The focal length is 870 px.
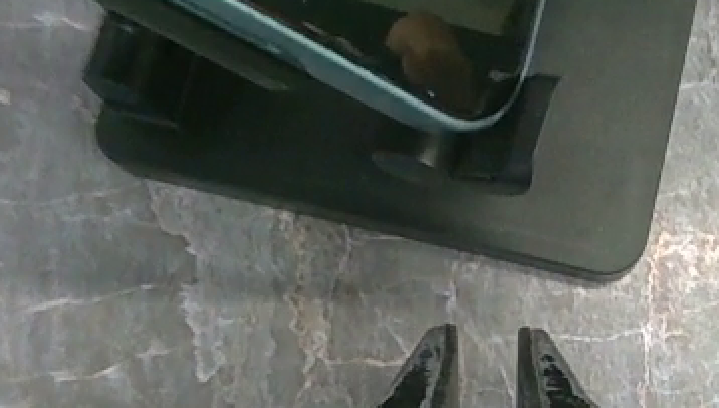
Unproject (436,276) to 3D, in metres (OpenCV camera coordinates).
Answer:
(0.016, 0.015, 0.177)

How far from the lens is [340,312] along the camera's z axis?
0.179 meters

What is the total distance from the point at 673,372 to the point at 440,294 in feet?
0.162

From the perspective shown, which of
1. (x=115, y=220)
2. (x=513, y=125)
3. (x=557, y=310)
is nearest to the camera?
(x=513, y=125)

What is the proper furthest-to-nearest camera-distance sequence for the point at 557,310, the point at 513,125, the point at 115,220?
1. the point at 115,220
2. the point at 557,310
3. the point at 513,125

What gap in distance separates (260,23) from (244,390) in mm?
102

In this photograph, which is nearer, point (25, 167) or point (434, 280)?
point (434, 280)

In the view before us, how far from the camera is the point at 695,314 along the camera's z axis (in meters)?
0.166

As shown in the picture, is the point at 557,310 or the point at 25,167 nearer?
the point at 557,310

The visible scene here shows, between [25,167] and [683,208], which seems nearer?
[683,208]

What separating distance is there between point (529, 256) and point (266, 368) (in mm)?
58

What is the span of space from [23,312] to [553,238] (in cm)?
11.0

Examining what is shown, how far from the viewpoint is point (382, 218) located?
0.177 m

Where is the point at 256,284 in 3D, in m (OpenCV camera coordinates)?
(-0.020, 0.017, 0.184)

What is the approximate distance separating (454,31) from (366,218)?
0.075 metres

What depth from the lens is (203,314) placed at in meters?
0.184

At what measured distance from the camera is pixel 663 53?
0.571 feet

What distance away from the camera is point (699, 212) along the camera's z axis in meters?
0.171

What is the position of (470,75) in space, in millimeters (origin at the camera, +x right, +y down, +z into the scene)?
(14, -16, 108)

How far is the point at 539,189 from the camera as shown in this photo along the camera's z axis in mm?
173

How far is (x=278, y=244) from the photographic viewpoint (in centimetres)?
18.5

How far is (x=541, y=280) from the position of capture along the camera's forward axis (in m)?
0.173

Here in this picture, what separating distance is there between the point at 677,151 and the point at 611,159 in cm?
1.5
